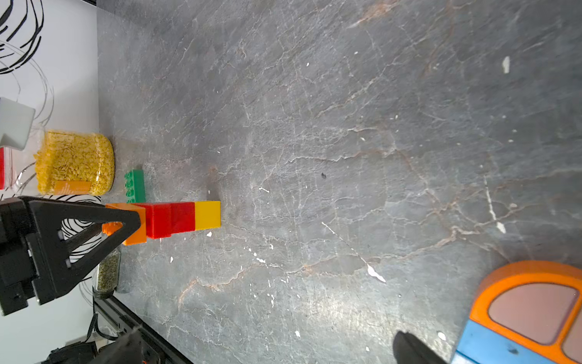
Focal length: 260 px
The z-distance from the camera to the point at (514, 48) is 16.7cm.
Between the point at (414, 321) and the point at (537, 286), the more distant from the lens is the point at (414, 321).
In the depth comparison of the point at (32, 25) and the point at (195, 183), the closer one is the point at (195, 183).
